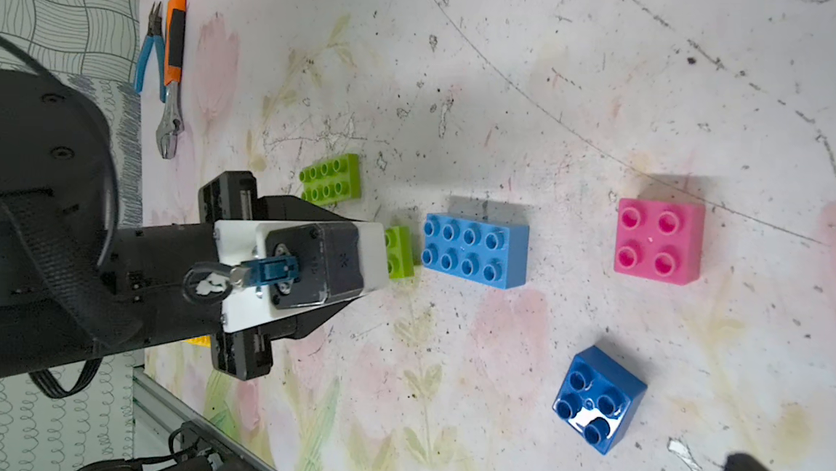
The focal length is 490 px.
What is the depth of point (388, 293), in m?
0.353
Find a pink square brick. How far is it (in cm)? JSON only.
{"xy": [656, 228], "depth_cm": 20.5}
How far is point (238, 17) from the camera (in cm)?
49.6
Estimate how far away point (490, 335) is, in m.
0.294
